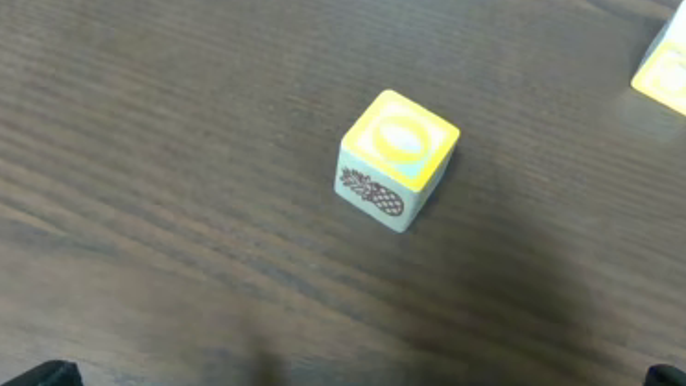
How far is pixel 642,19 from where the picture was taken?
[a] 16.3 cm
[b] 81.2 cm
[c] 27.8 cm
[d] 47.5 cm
[c]
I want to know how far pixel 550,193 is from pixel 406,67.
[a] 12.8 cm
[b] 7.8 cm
[b]
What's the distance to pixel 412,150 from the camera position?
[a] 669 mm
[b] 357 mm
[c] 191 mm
[c]
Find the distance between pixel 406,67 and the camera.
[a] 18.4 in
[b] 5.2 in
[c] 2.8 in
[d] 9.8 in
[d]
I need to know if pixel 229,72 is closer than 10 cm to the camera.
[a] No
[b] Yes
[a]
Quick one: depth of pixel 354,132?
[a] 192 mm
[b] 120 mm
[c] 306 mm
[a]
